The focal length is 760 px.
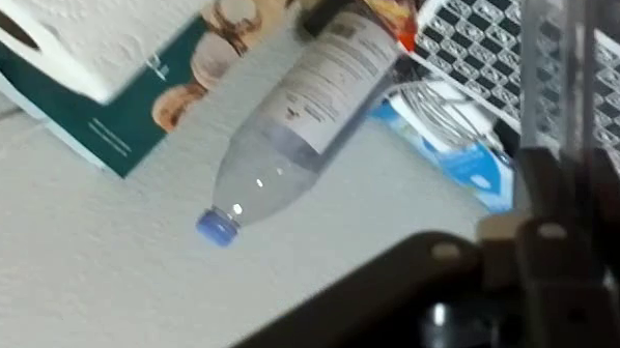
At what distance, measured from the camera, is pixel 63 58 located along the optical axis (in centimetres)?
33.5

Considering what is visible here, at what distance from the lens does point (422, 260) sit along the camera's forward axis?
0.382 ft

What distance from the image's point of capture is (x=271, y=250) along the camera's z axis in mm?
818

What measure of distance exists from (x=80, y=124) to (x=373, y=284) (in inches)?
22.59

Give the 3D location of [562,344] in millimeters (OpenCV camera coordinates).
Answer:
(30, 21, 89)

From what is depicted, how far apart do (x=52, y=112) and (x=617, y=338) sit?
60.2 centimetres

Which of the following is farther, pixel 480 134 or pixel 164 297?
pixel 164 297

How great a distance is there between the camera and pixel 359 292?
0.111 meters

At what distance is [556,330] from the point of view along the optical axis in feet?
0.301

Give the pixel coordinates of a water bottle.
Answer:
(317,98)

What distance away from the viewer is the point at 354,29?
0.660 metres

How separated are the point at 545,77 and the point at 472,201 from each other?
74.9 centimetres

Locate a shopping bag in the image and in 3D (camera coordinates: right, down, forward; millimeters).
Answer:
[168, 76], at (-120, -85, 680)

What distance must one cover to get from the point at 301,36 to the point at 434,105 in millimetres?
211

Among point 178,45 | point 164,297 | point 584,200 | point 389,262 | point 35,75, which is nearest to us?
point 389,262

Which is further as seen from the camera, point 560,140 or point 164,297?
point 164,297

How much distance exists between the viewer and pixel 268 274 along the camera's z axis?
0.815 metres

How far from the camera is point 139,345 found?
77.3cm

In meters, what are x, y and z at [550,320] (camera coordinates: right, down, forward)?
(0.030, 0.019, 0.094)
